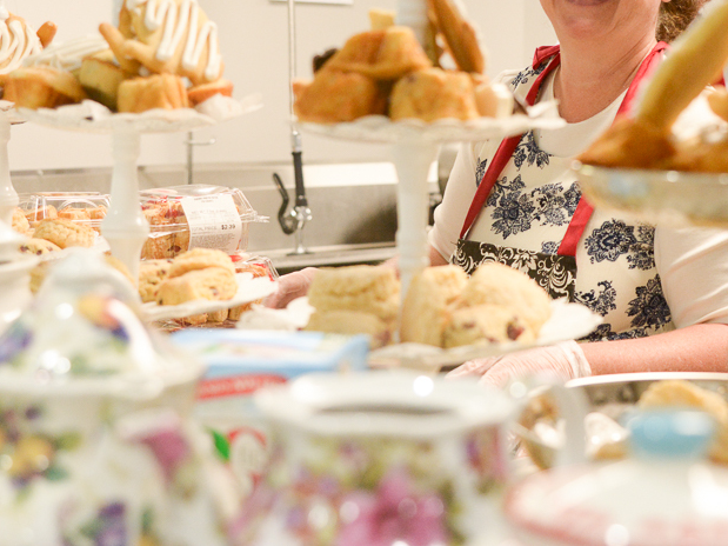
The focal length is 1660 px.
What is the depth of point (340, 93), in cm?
116.3
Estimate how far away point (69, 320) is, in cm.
91.8
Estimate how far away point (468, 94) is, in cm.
116.9
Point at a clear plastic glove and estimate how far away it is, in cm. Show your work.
Position in the image: (528, 365)
Opposite edges: (448, 374), (586, 359)
Apparent span = sqrt((586 - 448)^2 + (374 - 359)^2) = 139 px
Actual span: about 11.5 cm
Distance from the camera = focal length * actual span / apparent span = 1660 * 11.5 / 139 = 137.3 cm
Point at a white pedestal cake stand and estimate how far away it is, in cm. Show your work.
Position in the image: (125, 160)
Opposite edges: (120, 114), (132, 277)
Apparent span = sqrt((132 - 120)^2 + (277 - 114)^2) = 163 px
Actual span: about 13.0 cm
Distance from the camera = focal length * actual span / apparent span = 1660 * 13.0 / 163 = 132.4 cm
